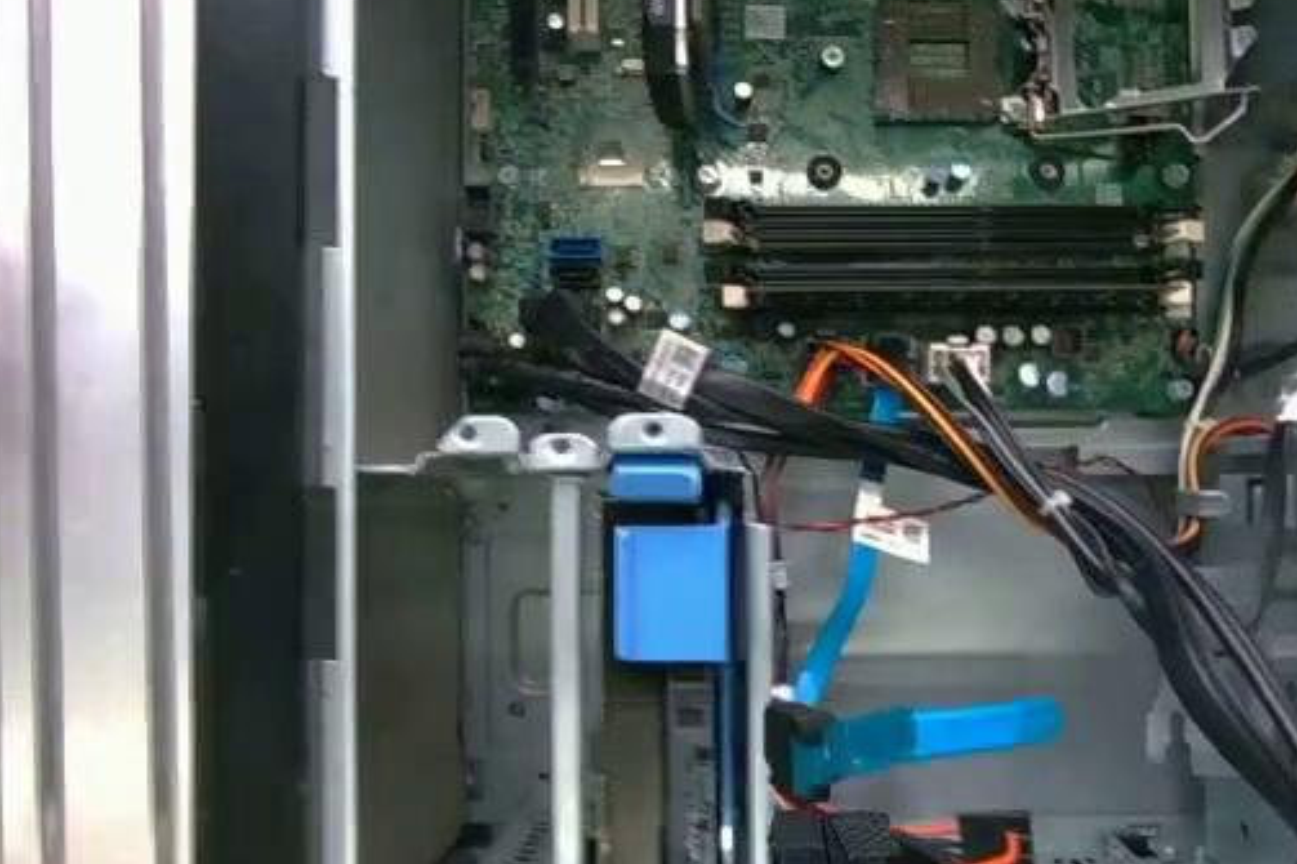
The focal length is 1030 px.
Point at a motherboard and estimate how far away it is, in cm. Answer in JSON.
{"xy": [883, 91], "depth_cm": 34.5}
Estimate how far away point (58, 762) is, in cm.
36.2
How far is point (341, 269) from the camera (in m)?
0.192
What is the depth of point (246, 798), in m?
0.183
